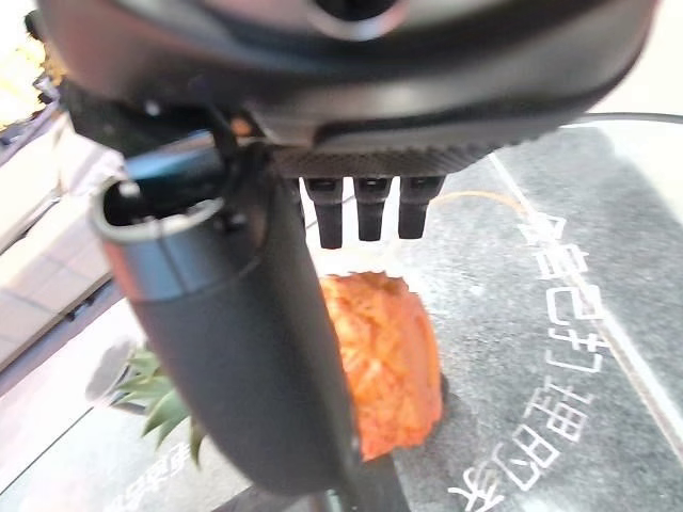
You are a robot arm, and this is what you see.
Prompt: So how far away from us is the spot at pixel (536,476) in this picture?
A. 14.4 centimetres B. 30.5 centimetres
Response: A.

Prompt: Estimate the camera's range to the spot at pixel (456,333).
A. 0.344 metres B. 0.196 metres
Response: B.

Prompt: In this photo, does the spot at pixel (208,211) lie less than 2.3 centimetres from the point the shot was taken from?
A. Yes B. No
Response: B.

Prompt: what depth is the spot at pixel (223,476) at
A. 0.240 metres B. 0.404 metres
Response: A.

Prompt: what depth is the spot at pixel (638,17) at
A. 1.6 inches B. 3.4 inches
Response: A.

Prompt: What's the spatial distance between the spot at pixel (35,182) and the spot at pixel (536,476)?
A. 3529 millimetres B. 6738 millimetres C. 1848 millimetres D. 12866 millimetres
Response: C.

